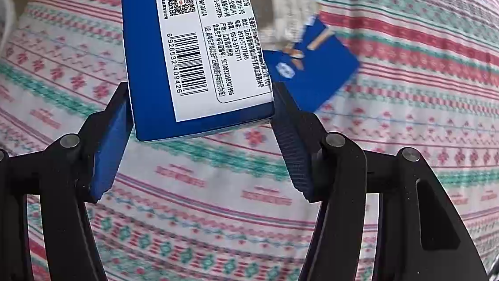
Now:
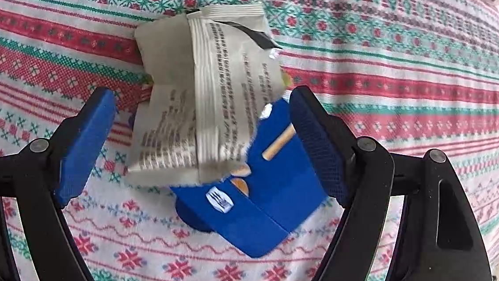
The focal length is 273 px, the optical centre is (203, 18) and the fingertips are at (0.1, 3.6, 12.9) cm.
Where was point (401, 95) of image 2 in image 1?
[398, 35]
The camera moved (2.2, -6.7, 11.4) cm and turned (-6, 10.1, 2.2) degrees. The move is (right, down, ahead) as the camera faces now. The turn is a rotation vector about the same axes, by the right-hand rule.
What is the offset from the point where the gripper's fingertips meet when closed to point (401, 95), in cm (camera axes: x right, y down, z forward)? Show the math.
In image 1: (398, 35)
Lens distortion: too large to triangulate
Estimated depth ≈ 14.5 cm
Right of the camera ≈ 13.6 cm
Down from the camera ≈ 5.3 cm
From the fingertips = (right, down, depth) - fingertips = (13.6, 5.3, 14.5) - (0.1, 3.6, 12.9) = (13.5, 1.7, 1.6) cm
Would closing now pinch that exact spot? no
